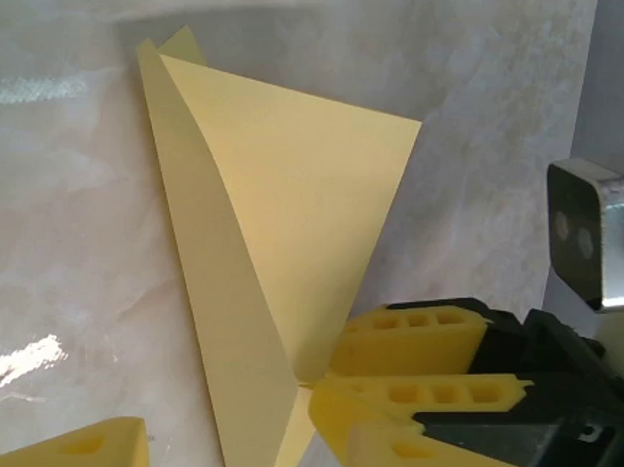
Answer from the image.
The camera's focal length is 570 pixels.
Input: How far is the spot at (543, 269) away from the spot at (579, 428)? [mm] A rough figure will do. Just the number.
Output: 434
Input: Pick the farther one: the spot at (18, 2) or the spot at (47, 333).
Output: spot at (47, 333)
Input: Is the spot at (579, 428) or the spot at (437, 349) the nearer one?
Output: spot at (579, 428)
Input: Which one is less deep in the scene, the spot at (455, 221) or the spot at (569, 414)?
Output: spot at (569, 414)
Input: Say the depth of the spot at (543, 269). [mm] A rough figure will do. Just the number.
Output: 558
